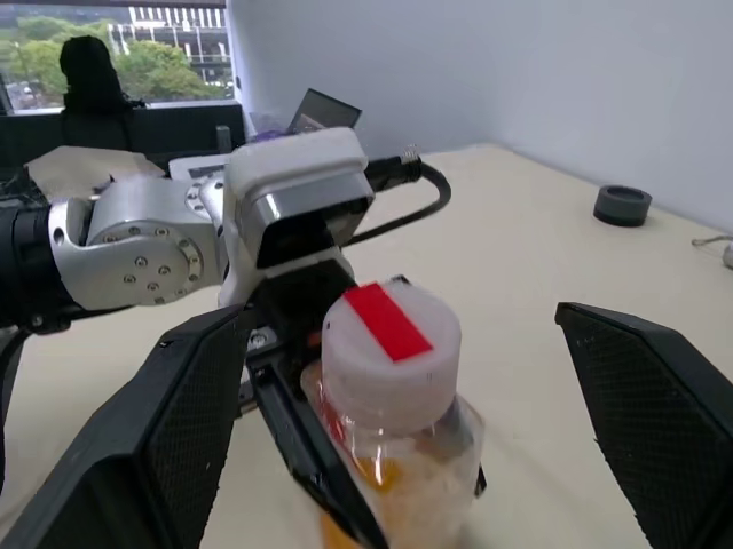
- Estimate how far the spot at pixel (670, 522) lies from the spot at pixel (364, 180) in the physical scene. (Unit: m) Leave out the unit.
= 0.119
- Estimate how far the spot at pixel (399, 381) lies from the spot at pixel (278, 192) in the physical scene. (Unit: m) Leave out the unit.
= 0.070
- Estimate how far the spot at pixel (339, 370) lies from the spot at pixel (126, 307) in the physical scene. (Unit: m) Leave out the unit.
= 0.169
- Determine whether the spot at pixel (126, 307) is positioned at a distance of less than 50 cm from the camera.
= yes
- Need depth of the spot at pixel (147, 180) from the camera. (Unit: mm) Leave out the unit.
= 233
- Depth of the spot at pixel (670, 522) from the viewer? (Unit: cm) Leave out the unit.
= 6.7
